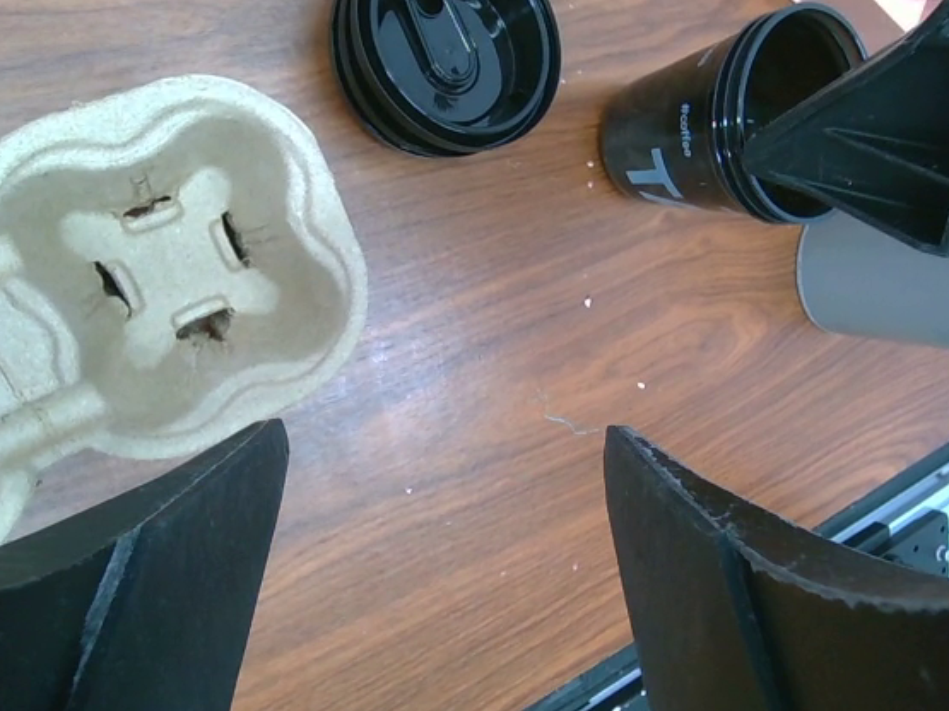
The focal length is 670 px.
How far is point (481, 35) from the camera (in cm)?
28.3
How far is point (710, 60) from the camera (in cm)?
27.3
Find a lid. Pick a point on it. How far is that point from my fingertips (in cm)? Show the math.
Where the fingertips would meet: pixel (442, 436), depth ~ 14.8 cm
Lid: pixel (443, 23), depth ~ 27.0 cm
Ahead = object depth - fingertip depth = 27.0 - 14.8 = 12.2 cm
Right of the fingertips ~ -0.6 cm
Down from the fingertips ~ -14.8 cm
Straight-line distance = sqrt(ahead**2 + right**2 + down**2) = sqrt(12.2**2 + (-0.6)**2 + (-14.8)**2) = 19.2 cm
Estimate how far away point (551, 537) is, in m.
0.373
